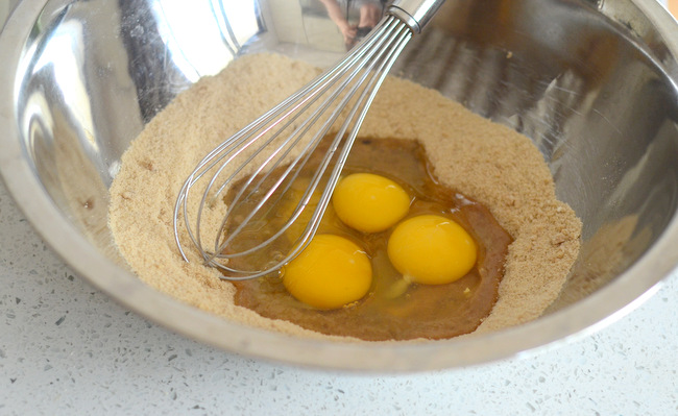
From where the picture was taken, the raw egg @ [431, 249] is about 41.7 centimetres away.
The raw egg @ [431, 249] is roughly 4.0 centimetres across.
